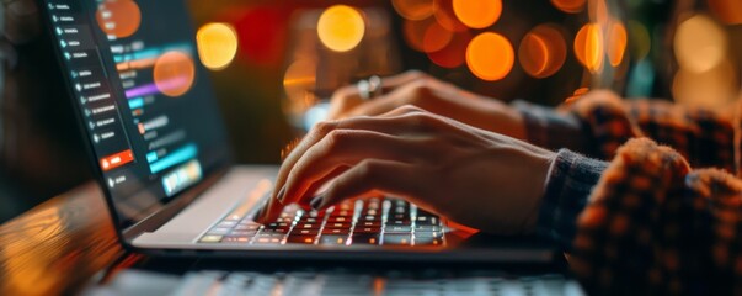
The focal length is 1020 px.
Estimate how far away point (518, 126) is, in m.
0.822
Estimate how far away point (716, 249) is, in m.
0.553
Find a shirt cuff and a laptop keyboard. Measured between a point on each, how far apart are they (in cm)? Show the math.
Shirt cuff: pixel (567, 195), depth ≈ 59.1 cm
Laptop keyboard: pixel (335, 227), depth ≈ 62.4 cm
Offset across the image ≈ 13.8 cm
Depth offset = 62.4 − 59.1 = 3.3 cm
Total distance = √(offset across the image² + depth offset²) = √(13.8² + 3.3²) = 14.2 cm
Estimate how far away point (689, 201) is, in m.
0.565
